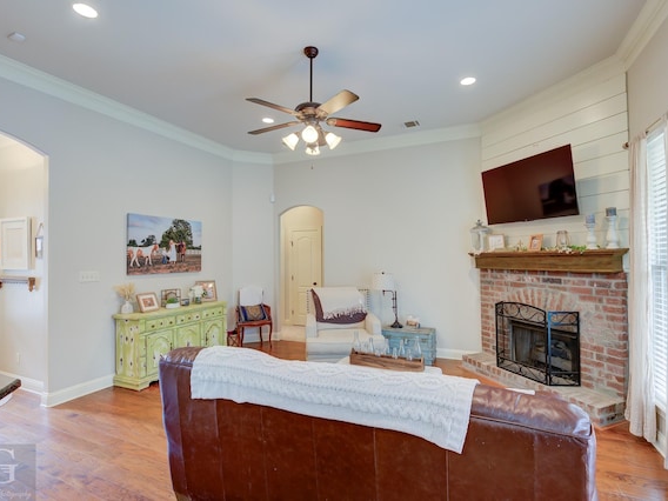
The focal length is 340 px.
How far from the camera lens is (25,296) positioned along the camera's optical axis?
12.7ft

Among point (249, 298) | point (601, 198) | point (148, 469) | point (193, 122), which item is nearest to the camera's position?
point (148, 469)

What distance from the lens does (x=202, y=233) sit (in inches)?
202

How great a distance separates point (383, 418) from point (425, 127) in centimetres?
418

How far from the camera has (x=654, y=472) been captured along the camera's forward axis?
2176mm

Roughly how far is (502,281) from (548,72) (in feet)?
7.42

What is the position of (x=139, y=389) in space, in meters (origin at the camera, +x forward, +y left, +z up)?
(3.76, 2.08, -1.50)

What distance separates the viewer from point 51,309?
3.45m

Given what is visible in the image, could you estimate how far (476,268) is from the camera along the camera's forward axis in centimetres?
450

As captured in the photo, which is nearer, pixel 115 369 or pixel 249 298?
pixel 115 369

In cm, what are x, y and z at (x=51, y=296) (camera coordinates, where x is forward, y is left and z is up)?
(345, 275, -45)

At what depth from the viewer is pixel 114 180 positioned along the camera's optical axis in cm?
402

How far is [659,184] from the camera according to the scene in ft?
8.20

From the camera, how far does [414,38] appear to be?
9.02ft

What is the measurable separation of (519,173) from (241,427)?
12.1 feet

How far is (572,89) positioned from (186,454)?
444cm

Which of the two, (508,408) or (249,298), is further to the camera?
(249,298)

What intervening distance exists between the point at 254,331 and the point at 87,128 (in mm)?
3586

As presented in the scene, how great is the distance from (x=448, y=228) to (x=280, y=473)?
3.88m

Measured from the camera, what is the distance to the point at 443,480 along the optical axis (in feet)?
4.06

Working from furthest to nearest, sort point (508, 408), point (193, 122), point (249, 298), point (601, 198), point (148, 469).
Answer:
point (249, 298)
point (193, 122)
point (601, 198)
point (148, 469)
point (508, 408)

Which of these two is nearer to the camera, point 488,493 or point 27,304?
point 488,493

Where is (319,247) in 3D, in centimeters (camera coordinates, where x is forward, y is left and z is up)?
(707, 29, 6)
